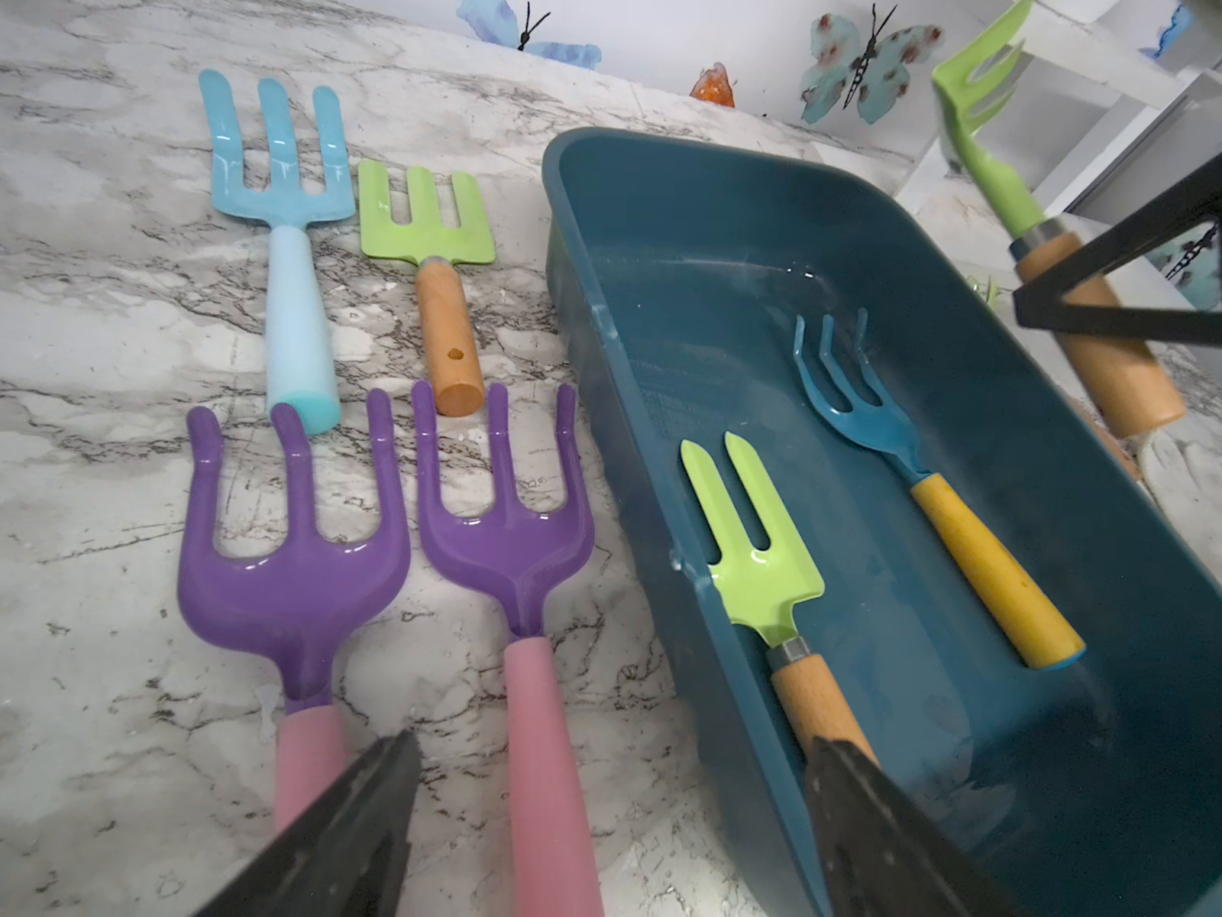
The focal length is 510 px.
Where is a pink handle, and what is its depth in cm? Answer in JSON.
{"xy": [544, 778], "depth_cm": 15.6}
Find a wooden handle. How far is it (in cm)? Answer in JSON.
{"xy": [452, 358], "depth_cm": 22.7}
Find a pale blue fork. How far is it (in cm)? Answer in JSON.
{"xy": [299, 345], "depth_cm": 20.4}
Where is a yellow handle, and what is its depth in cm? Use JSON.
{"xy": [1048, 641], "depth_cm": 23.4}
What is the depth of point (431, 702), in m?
0.18
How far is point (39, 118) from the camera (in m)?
0.25
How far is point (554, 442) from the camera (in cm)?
24.6
